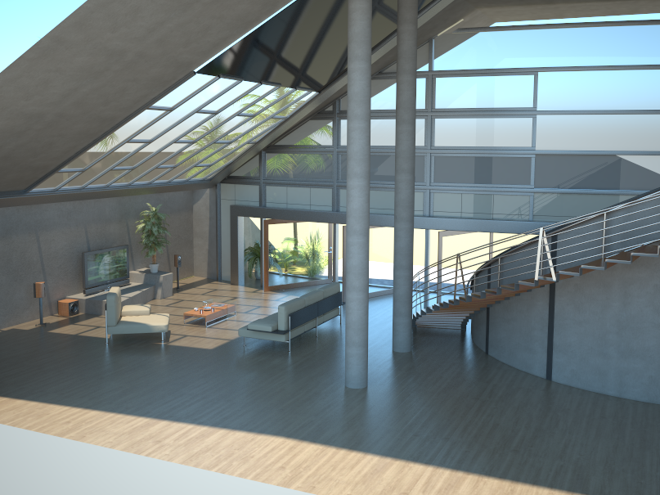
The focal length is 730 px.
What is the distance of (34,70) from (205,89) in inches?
156

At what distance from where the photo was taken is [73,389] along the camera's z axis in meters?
11.9

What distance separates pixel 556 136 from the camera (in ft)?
53.7

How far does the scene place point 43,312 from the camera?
55.1ft

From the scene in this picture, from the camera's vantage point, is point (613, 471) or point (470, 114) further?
point (470, 114)

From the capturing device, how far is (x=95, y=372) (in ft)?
42.1

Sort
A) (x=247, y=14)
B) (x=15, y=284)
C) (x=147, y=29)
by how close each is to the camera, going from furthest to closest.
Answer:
(x=15, y=284) → (x=247, y=14) → (x=147, y=29)

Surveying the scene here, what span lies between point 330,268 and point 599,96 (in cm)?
880

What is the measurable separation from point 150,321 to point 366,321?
5.09 m

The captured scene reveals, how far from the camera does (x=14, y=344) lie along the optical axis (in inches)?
573

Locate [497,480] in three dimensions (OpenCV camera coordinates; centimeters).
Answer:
(201, 280, 879)

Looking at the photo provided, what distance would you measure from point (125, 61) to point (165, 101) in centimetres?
218

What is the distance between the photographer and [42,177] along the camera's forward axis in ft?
46.8

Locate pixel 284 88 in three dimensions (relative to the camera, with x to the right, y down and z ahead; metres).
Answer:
(-0.99, -3.44, 15.61)

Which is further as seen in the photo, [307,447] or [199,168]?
[199,168]

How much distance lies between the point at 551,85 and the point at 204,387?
10.2 m

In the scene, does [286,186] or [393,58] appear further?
[286,186]

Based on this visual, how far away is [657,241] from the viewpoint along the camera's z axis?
11.0m

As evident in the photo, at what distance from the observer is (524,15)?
682 inches

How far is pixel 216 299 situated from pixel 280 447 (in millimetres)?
7814

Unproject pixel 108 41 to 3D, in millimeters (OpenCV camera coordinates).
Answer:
(-3128, -2909, 10179)

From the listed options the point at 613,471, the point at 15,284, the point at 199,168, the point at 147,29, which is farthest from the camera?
the point at 199,168

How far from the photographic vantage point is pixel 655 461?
30.6 feet
